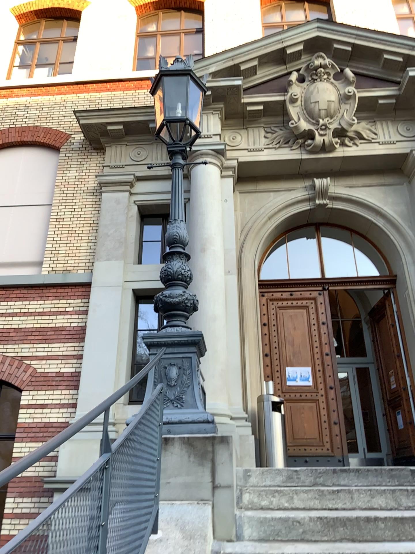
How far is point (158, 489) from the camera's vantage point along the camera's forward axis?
7.93ft

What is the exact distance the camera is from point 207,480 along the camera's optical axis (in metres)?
2.85

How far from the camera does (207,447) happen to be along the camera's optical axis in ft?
9.82

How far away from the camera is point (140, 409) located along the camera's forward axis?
238 cm

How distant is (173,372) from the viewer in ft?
11.2

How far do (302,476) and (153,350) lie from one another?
1437 mm

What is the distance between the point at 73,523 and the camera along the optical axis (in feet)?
4.81

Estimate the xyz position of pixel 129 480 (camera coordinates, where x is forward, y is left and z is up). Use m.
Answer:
(2.11, 0.35, -0.96)

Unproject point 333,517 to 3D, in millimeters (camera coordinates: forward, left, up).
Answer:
(2719, -747, -1454)

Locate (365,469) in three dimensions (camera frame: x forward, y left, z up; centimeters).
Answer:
(333, -115, -144)

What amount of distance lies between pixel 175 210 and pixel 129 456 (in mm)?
2514

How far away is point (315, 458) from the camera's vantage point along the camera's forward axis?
355 cm

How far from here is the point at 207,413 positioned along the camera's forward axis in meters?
3.20

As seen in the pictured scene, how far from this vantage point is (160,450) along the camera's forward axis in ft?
9.79
